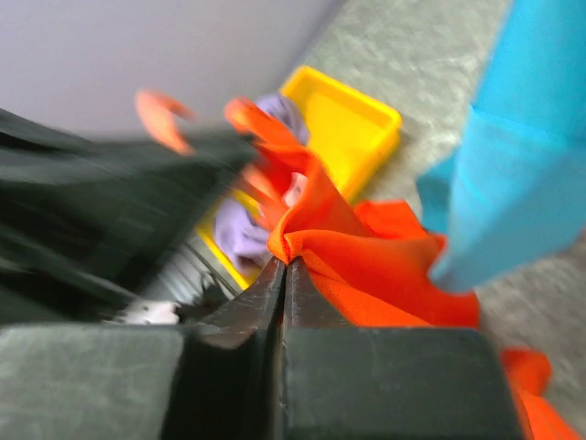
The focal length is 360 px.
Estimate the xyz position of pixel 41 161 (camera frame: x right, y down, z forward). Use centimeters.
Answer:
(-9.4, -2.1, 13.0)

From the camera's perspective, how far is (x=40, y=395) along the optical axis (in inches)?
1.18

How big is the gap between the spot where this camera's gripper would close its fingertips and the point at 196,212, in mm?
44

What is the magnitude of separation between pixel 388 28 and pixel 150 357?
31.12 inches

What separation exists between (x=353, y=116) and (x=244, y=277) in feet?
1.15

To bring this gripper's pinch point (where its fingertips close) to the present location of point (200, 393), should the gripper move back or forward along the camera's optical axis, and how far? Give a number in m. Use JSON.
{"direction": "back", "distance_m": 0.112}

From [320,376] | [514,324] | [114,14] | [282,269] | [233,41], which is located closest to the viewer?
[320,376]

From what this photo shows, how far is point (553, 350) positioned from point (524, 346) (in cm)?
3.0

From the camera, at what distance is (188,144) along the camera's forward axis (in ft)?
0.47

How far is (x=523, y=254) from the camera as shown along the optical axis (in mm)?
228

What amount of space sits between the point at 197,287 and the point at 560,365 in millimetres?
590

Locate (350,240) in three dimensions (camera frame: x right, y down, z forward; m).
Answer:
(0.025, 0.011, 0.179)

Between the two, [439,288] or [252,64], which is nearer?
[439,288]

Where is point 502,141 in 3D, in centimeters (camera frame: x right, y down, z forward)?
(9.2, -3.5, 16.3)

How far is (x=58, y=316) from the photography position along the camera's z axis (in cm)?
13.8

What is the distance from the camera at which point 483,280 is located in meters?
0.25

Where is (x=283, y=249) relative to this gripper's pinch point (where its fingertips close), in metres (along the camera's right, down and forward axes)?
(-0.001, -0.006, -0.012)

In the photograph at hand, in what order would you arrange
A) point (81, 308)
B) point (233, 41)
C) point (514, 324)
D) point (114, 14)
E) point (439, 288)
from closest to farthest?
point (81, 308) < point (439, 288) < point (514, 324) < point (114, 14) < point (233, 41)

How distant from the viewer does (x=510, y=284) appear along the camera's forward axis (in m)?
0.47

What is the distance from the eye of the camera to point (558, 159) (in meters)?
0.15

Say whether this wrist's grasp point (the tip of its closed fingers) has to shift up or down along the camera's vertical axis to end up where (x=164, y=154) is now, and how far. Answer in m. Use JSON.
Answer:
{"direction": "up", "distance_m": 0.043}

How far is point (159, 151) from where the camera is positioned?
141 millimetres

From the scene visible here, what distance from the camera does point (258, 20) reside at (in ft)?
2.33

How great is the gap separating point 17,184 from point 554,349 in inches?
20.81

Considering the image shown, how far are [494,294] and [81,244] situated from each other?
483 millimetres

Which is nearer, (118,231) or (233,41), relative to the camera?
(118,231)

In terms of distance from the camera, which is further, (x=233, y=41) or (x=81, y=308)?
(x=233, y=41)
